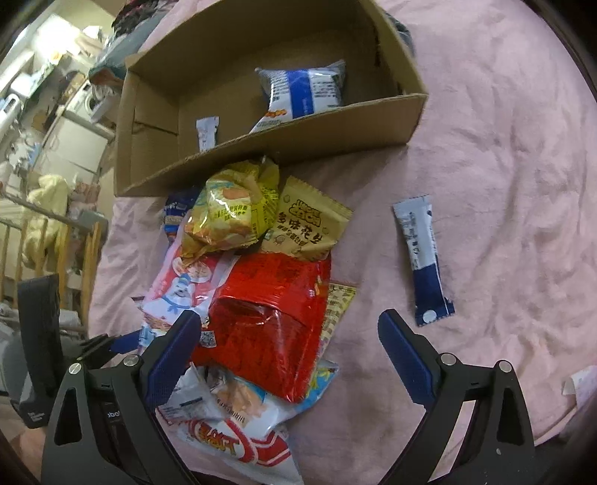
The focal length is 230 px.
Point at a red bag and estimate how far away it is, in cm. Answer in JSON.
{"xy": [268, 310], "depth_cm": 12.3}
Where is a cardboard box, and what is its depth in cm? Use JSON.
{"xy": [200, 71], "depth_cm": 23.0}
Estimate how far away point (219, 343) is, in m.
0.128
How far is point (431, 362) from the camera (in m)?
0.063
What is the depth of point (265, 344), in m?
0.117
